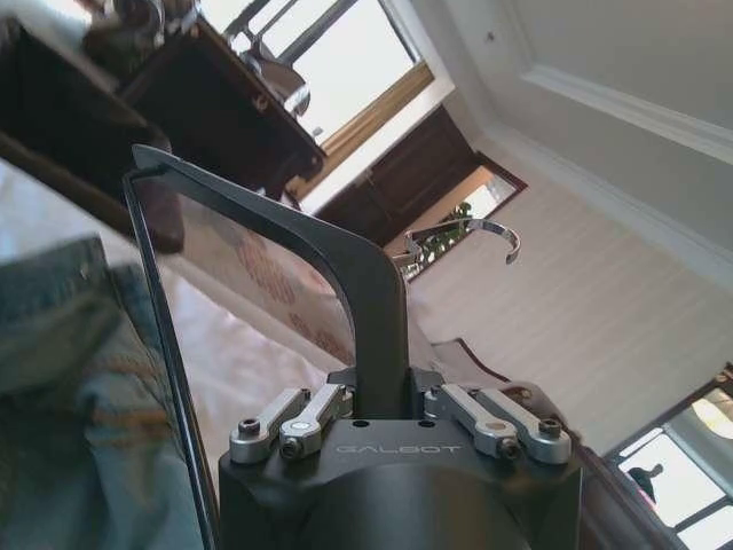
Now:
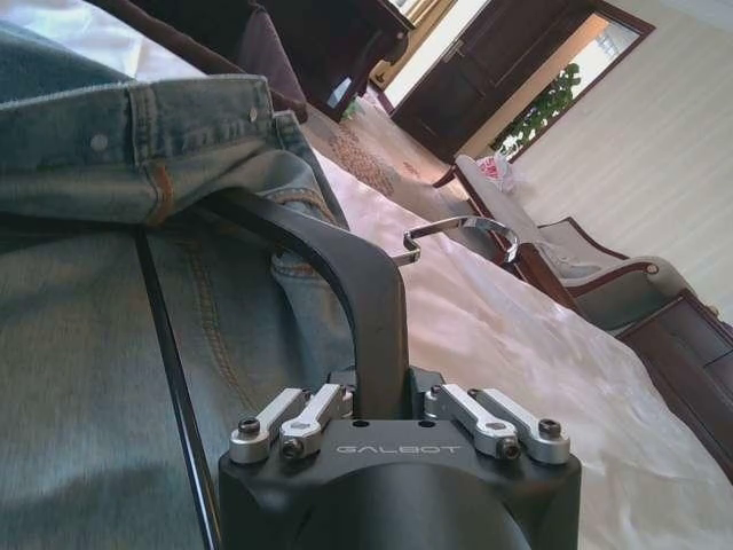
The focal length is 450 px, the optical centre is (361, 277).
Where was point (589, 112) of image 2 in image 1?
[478, 245]
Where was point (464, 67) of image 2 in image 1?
[373, 192]
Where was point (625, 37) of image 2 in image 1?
[506, 188]
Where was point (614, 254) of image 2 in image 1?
[497, 376]
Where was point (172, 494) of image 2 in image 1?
out of view
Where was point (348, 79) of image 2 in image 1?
[263, 189]
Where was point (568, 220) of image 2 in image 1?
[458, 341]
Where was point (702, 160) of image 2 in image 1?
[566, 298]
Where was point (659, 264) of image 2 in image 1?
[532, 389]
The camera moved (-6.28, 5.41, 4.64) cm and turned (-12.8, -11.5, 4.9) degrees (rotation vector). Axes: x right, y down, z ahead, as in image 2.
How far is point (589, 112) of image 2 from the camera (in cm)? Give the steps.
Same point in image 1: (478, 245)
Lens distortion: small
Without the rotation = (478, 245) rotated by (12.8, 11.5, -4.9) degrees = (581, 118)
Shift in x = 581 - 589 = -8 px, too small to triangulate
Depth by eye ≈ 384.5 cm
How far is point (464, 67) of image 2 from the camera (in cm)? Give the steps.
Same point in image 1: (373, 192)
Lens distortion: small
Without the rotation = (373, 192) rotated by (12.8, 11.5, -4.9) degrees = (457, 72)
Shift in x = 457 - 464 = -7 px, too small to triangulate
Depth by eye ≈ 442.3 cm
